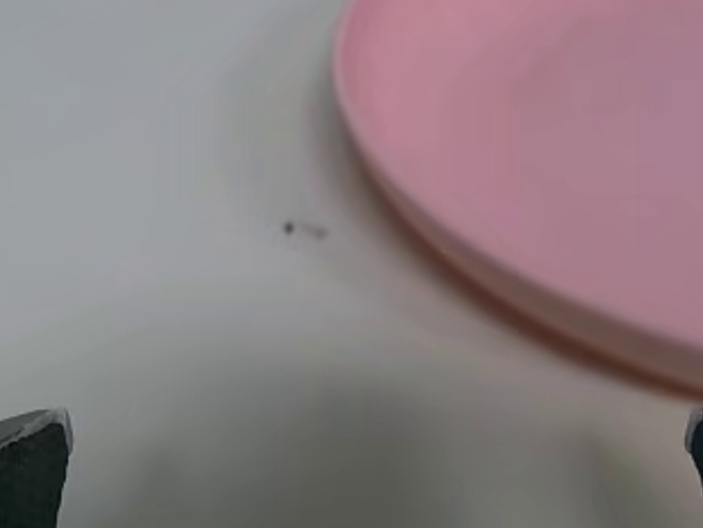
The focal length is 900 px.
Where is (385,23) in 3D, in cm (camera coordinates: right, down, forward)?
(0.8, -5.7, 22.4)

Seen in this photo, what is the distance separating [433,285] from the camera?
0.580 feet

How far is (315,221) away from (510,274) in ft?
0.17

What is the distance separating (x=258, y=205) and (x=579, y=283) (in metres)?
0.07

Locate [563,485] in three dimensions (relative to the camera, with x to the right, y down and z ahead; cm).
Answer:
(3.3, 3.4, 13.9)

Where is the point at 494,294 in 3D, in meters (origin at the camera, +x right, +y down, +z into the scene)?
(0.027, 0.006, 0.175)

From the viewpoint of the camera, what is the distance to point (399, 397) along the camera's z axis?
15.4cm

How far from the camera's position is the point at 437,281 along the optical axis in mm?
178

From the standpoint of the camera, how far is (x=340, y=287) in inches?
6.97

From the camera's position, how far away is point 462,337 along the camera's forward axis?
0.544ft

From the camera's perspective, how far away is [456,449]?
0.477ft

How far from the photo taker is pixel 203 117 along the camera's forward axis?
224 millimetres

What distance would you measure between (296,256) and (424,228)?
0.088ft

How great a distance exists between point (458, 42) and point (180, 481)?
14.0 cm

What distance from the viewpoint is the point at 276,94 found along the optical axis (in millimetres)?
231

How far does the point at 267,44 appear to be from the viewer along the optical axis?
0.25 metres
